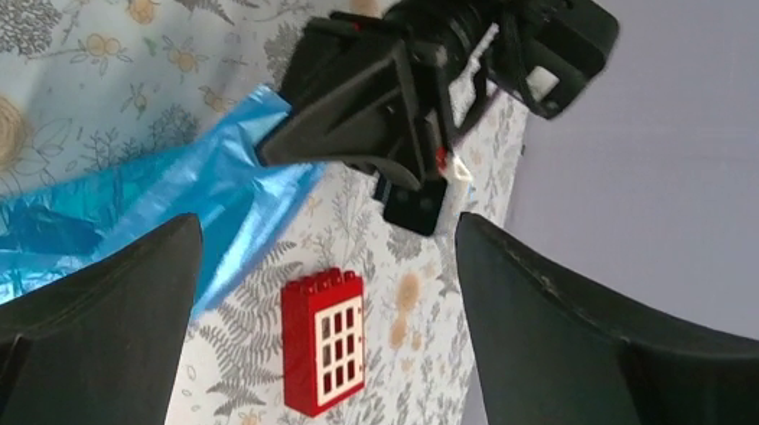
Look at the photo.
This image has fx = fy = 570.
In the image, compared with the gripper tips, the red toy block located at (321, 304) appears lower.
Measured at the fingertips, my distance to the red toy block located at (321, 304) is 29.8 centimetres.
